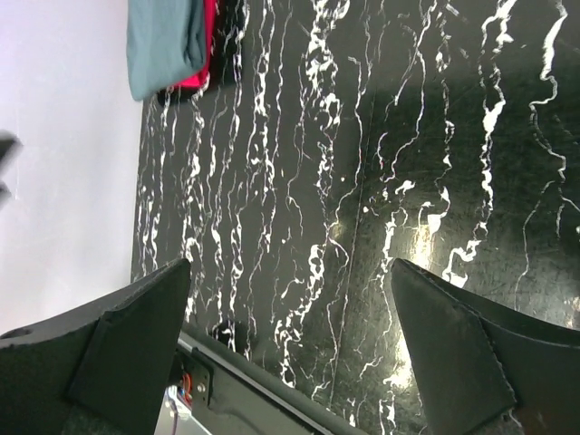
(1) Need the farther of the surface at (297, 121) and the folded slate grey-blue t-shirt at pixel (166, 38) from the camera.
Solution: the folded slate grey-blue t-shirt at pixel (166, 38)
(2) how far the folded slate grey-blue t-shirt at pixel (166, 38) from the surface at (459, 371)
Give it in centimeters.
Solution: Around 65.8 cm.
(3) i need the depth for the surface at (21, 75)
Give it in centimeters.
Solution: It's about 66.5 cm away.
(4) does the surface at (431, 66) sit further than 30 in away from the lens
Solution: no
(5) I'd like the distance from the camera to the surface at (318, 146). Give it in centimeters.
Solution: About 45.4 cm.
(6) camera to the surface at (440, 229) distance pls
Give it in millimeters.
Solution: Around 351 mm.
